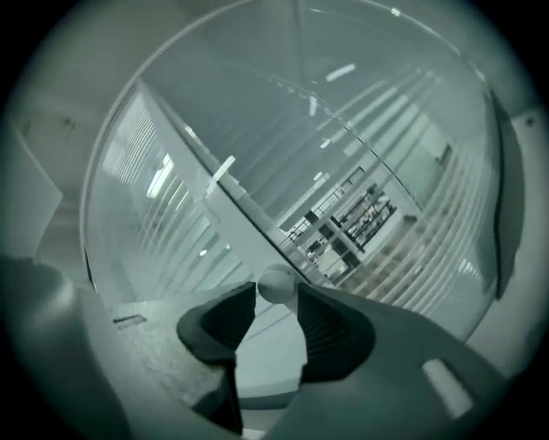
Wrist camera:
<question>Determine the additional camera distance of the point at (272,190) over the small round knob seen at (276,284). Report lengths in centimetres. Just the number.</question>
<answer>3.1</answer>
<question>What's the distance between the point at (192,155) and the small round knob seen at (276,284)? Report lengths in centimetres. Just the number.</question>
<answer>18.0</answer>
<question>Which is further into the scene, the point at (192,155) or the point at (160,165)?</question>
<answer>point at (160,165)</answer>
